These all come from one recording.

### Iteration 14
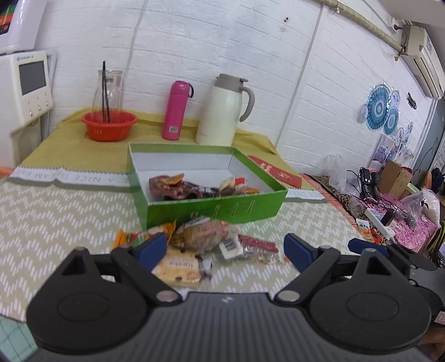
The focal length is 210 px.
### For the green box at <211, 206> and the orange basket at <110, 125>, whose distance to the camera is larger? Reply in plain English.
The orange basket is deeper.


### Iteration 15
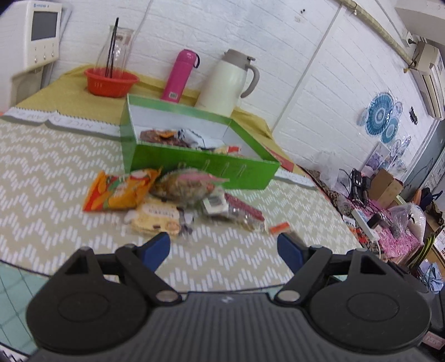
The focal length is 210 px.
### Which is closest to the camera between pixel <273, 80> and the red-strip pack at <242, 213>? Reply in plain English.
The red-strip pack at <242, 213> is nearer the lens.

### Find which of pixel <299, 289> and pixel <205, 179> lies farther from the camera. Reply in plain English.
Pixel <205, 179> is further away.

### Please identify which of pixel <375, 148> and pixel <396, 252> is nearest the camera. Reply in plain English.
Pixel <396, 252> sits closer.


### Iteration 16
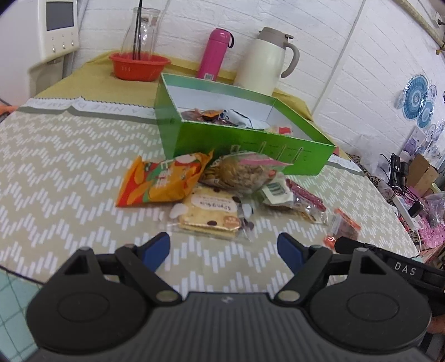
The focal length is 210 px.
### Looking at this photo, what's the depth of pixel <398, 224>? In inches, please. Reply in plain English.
Approximately 14.3 inches.

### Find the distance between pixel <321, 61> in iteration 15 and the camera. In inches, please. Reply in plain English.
Estimated at 28.9 inches.


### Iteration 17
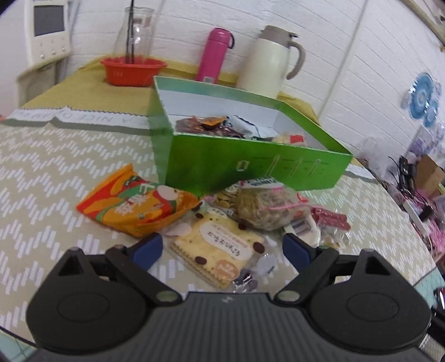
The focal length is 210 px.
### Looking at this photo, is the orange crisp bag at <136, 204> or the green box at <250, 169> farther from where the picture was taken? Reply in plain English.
I think the green box.

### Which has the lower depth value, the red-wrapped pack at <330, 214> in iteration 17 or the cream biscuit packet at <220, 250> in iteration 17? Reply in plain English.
It looks like the cream biscuit packet is nearer.

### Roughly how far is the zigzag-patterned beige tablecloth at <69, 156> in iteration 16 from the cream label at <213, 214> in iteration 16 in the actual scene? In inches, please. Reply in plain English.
I get 7.5 inches.

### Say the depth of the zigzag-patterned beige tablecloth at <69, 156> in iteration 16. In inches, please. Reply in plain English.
The camera is 7.7 inches from the zigzag-patterned beige tablecloth at <69, 156> in iteration 16.

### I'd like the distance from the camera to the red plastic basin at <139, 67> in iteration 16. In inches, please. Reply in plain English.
I'd say 16.9 inches.

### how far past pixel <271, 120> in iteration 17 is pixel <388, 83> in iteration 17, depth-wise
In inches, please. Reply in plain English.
9.3 inches behind.

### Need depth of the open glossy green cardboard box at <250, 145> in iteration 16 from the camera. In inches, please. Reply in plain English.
The camera is 10.0 inches from the open glossy green cardboard box at <250, 145> in iteration 16.

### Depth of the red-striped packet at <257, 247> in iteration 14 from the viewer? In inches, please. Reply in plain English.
The red-striped packet at <257, 247> in iteration 14 sits about 11.8 inches away.

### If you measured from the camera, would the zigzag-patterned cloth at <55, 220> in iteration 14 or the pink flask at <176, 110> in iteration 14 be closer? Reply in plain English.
I'd say the zigzag-patterned cloth.

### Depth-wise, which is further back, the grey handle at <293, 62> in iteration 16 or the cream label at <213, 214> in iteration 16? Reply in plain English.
the grey handle

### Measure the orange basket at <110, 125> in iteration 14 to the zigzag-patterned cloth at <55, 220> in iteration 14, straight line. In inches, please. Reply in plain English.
I'd say 12.8 inches.

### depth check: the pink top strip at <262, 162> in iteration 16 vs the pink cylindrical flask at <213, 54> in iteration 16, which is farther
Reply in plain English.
The pink cylindrical flask sits farther back.

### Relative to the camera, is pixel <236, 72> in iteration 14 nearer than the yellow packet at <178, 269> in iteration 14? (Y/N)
N

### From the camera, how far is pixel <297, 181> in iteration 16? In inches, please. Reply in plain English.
Approximately 13.0 inches.

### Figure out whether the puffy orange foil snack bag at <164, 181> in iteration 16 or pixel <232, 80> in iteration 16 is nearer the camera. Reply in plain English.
The puffy orange foil snack bag at <164, 181> in iteration 16.

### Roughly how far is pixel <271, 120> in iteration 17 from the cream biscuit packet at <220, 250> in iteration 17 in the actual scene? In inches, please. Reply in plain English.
About 14.3 inches apart.

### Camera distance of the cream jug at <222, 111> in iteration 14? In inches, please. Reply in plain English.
It's roughly 25.4 inches from the lens.

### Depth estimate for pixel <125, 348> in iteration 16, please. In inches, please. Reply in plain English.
About 1.3 inches from the camera.

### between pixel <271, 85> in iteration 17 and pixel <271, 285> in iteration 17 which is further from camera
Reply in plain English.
Pixel <271, 85> in iteration 17, by depth.

